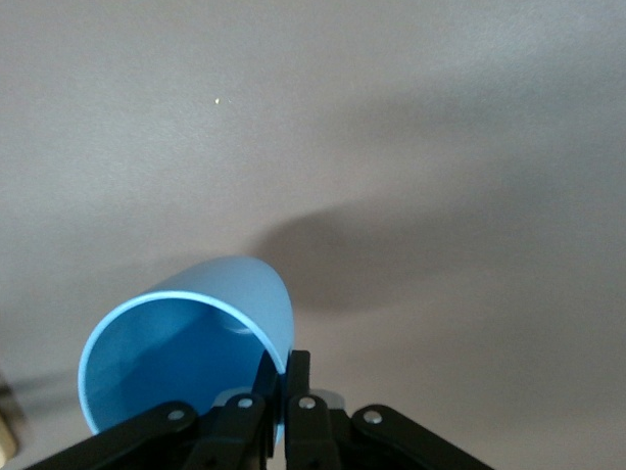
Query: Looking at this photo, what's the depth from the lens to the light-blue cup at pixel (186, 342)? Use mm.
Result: 203 millimeters
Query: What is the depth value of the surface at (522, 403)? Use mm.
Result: 314 millimeters
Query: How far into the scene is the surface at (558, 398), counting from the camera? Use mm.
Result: 312 millimeters
